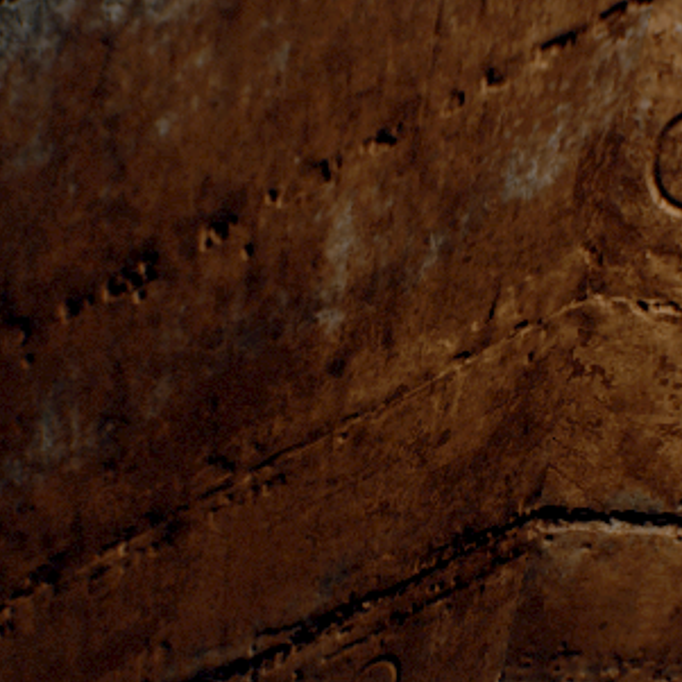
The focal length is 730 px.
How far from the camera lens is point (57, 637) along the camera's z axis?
961 millimetres

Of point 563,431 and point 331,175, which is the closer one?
point 331,175

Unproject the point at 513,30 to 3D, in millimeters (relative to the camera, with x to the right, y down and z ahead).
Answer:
(189, -328, 783)

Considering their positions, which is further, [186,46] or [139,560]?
[139,560]

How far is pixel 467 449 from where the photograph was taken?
92 cm

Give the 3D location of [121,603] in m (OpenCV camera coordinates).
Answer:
(-0.27, 0.34, 0.95)

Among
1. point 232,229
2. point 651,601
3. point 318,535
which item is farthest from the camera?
point 651,601

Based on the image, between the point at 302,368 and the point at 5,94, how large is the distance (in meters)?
0.40

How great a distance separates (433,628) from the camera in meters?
1.00

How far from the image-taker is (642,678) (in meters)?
1.05

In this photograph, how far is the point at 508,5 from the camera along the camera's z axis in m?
0.78

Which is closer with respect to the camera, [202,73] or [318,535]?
[202,73]

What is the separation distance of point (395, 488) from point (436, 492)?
55 mm

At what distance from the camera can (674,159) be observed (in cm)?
83

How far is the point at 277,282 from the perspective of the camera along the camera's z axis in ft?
2.78

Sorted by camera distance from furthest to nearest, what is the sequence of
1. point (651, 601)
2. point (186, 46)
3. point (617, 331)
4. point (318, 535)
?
point (651, 601) > point (318, 535) > point (617, 331) > point (186, 46)

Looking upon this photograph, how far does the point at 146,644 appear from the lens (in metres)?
0.97

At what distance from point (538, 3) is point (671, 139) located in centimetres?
22

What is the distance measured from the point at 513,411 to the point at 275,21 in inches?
20.4

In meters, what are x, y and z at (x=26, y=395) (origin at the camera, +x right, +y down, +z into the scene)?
(-0.34, 0.07, 0.87)

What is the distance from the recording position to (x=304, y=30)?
775 mm

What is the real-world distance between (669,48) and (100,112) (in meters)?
0.61

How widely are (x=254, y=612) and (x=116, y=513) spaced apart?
23 cm
